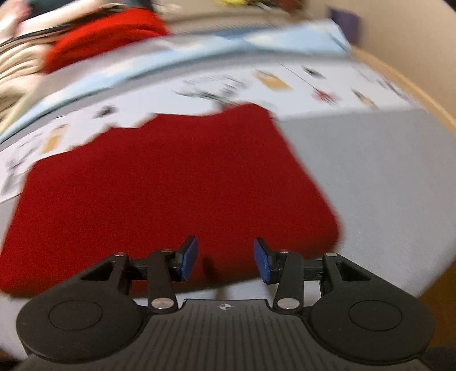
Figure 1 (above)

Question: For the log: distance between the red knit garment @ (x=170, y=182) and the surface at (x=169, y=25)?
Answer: 1275 millimeters

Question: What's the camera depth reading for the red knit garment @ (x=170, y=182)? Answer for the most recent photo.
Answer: 269 millimeters

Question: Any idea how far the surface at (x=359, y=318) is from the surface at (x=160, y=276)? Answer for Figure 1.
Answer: 69 millimeters

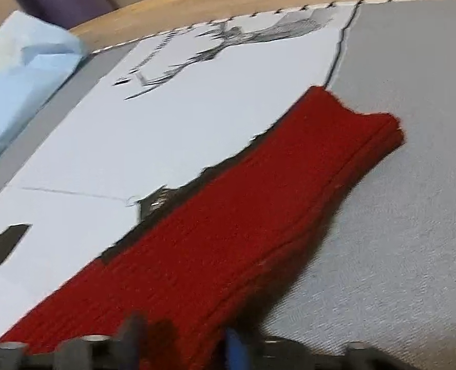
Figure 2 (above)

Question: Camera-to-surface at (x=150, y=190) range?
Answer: 262 millimeters

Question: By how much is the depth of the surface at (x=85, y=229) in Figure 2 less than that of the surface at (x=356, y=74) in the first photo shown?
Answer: 290 millimeters

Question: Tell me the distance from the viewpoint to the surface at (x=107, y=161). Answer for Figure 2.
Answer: 316 millimeters

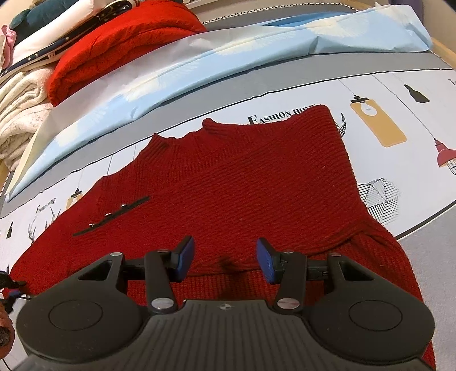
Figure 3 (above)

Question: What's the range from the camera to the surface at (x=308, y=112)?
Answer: 273 millimeters

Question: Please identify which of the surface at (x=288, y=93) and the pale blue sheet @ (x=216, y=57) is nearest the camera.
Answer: the surface at (x=288, y=93)

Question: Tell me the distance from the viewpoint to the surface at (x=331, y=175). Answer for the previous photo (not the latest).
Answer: 191 millimeters

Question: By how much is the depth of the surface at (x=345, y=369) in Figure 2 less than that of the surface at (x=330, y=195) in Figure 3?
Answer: 137 millimeters

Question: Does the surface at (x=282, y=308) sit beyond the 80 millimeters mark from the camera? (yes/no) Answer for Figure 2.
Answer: yes

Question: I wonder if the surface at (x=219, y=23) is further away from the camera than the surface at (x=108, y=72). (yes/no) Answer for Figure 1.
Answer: yes

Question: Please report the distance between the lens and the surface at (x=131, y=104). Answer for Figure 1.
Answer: 467 millimeters

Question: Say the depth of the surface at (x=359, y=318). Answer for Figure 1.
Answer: 45 millimeters

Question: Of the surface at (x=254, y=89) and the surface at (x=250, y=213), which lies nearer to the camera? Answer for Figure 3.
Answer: the surface at (x=250, y=213)

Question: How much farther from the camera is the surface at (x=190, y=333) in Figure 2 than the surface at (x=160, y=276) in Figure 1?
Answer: 57 millimeters

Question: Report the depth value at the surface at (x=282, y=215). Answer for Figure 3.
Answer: 227 millimeters

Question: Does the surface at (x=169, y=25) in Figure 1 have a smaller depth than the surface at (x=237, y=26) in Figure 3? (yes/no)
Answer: no

